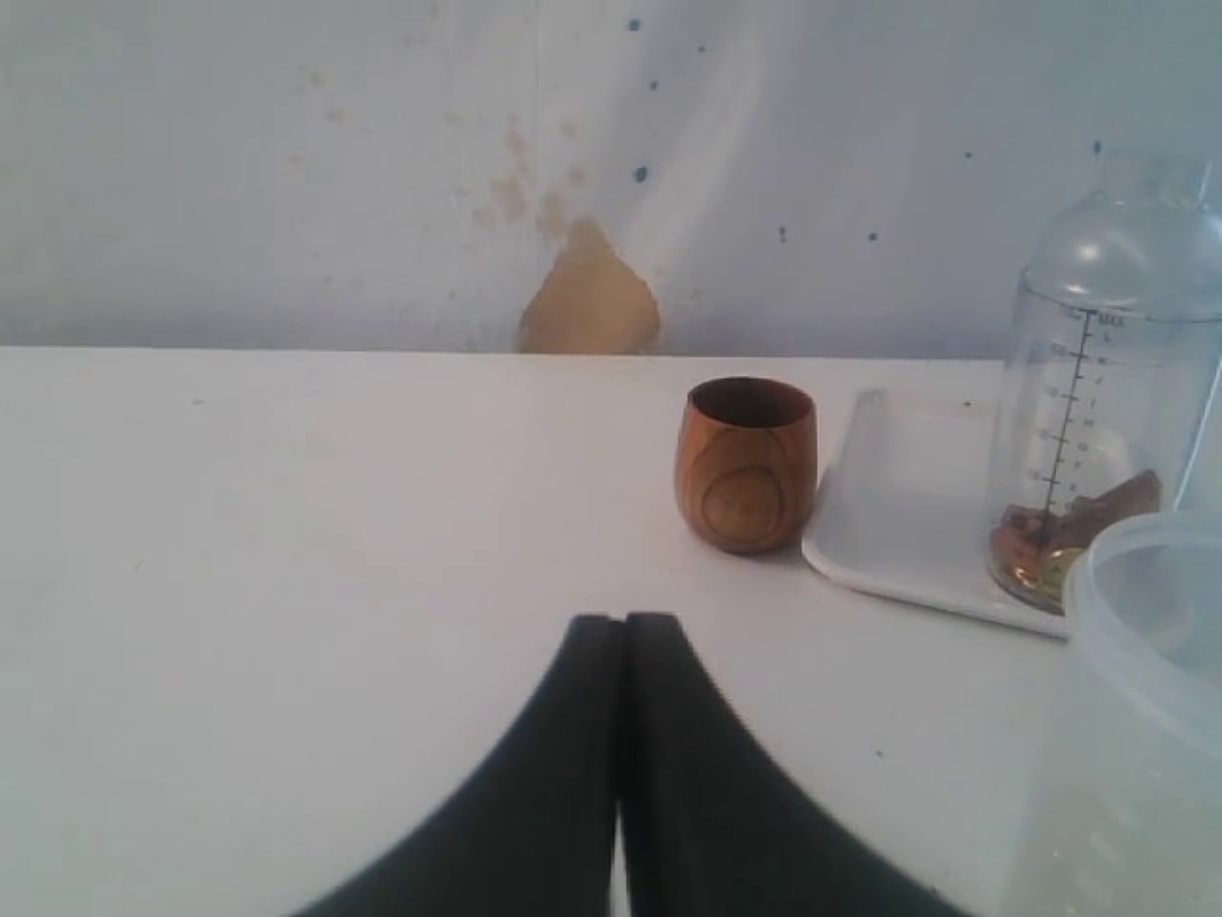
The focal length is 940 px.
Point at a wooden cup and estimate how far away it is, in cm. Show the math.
Pixel: (747, 463)
Edge pixels: (674, 466), (816, 466)
Size in pixels = 816 - 674 = 142 px
True size ≈ 6.2 cm
Distance = focal length * true size / size in pixels = 940 * 6.2 / 142 = 41.0 cm
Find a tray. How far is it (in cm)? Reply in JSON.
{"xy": [900, 507], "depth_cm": 46.1}
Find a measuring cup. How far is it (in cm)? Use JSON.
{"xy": [1104, 365], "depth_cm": 33.9}
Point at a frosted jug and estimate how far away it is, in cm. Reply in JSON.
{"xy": [1146, 572], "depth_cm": 24.0}
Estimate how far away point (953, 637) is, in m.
0.37
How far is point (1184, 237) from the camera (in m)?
0.32
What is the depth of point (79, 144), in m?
0.59
